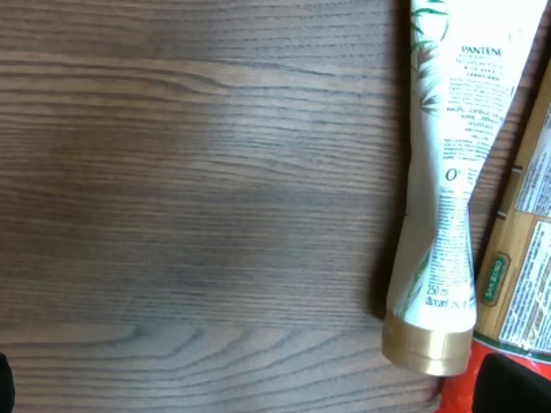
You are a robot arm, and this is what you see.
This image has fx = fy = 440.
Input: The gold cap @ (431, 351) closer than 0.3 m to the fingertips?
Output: Yes
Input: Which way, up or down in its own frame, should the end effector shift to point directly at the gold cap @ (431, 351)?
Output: Down
